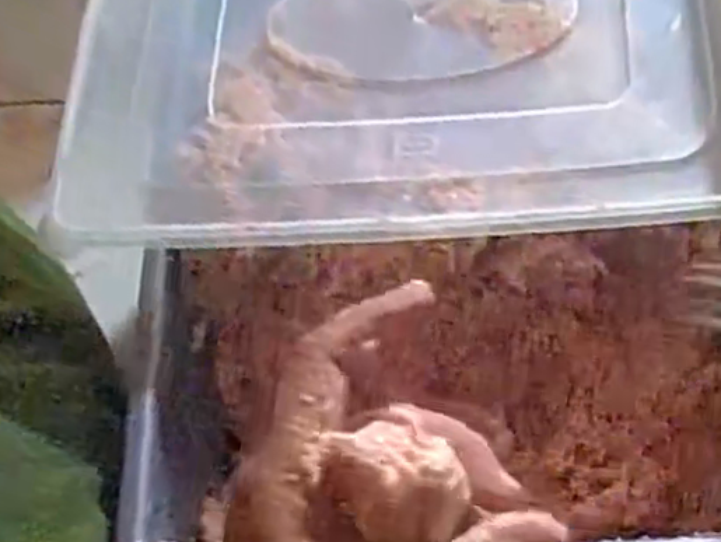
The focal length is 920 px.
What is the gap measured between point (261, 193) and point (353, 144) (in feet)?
0.175

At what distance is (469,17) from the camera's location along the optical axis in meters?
0.504

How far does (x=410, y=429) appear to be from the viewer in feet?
0.870

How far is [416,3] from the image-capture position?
0.512 metres

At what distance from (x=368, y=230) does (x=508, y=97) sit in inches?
4.22

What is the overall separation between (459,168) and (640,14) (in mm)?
128

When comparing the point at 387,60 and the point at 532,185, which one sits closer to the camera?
the point at 532,185

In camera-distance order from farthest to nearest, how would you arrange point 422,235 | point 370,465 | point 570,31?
point 570,31
point 422,235
point 370,465

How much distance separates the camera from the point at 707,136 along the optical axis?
43.1cm

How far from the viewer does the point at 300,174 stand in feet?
1.556

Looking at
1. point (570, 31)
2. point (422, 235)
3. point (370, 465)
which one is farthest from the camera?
point (570, 31)

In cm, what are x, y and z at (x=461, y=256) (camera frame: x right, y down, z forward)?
(5.0, -0.6, 44.9)

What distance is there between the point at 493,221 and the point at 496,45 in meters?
0.112

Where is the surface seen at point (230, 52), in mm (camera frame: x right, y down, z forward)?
(-66, -114, 520)

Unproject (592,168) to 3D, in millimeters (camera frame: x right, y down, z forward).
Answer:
(113, -49, 440)

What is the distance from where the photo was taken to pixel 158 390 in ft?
1.500

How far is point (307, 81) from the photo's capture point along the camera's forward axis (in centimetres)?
50.6

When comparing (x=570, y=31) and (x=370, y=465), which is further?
(x=570, y=31)

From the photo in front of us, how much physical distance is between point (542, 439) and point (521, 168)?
144 mm

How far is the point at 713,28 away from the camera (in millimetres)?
464

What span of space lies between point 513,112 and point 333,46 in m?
0.105

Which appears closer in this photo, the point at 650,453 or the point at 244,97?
the point at 650,453

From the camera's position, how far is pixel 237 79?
511mm
